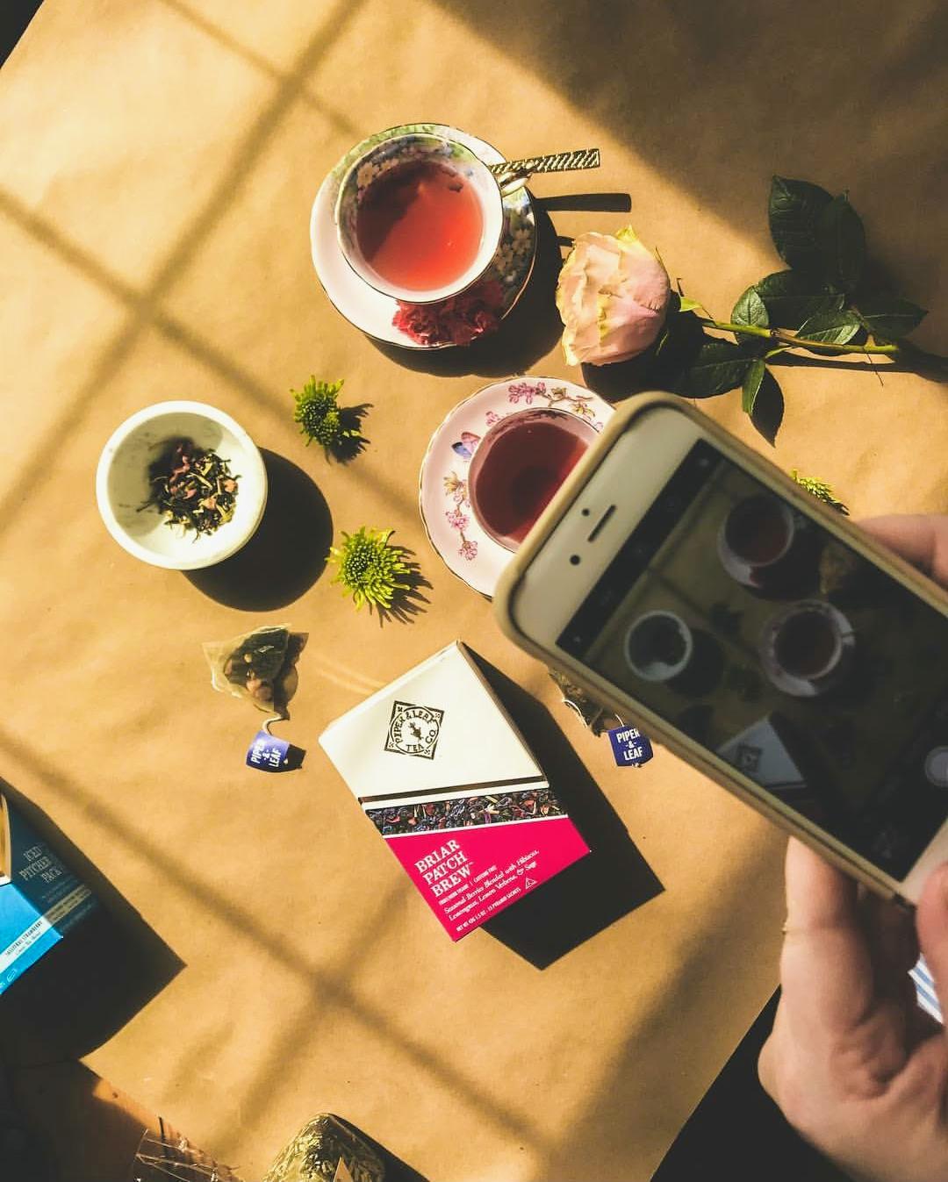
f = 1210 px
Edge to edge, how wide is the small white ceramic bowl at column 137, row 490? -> 106mm
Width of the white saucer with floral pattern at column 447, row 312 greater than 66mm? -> Yes
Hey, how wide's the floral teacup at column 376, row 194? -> 101mm
